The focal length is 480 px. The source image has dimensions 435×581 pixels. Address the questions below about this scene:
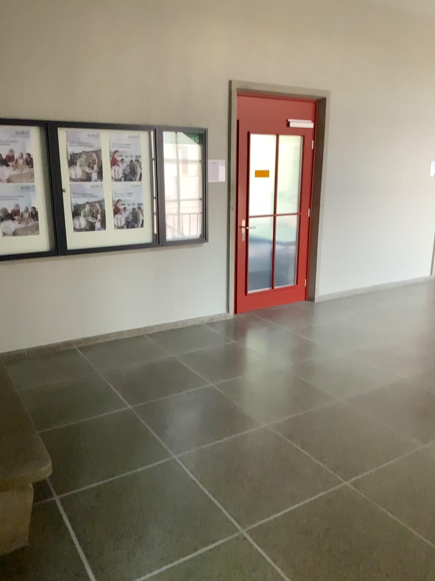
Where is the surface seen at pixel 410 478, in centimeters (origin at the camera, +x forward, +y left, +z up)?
(258, -104, -104)

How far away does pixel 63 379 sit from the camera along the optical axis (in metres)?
3.75

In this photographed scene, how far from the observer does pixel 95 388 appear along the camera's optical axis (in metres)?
3.60

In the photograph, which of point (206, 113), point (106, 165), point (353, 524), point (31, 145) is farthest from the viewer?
point (206, 113)

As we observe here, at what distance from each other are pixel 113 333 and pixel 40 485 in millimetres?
2302

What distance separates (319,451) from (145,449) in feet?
3.35

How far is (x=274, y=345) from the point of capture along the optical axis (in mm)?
4488

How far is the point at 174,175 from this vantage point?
470 centimetres

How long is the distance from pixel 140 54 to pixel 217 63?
31.4 inches

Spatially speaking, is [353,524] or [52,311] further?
[52,311]

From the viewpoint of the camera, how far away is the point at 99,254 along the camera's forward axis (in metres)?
4.48

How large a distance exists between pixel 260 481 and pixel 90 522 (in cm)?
88

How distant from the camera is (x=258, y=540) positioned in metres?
2.16

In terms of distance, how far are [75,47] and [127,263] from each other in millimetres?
1902

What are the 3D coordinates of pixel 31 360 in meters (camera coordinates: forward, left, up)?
(4.09, 1.57, -0.65)

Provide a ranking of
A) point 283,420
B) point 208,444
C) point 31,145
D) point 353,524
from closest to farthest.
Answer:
point 353,524
point 208,444
point 283,420
point 31,145

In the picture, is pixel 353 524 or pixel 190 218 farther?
pixel 190 218

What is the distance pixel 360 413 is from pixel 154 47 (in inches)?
139

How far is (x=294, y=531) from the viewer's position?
2.21 meters

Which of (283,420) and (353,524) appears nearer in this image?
(353,524)

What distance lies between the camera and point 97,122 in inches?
166

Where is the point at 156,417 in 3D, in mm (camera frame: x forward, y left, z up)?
(3182, 398, -882)

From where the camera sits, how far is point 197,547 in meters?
2.12
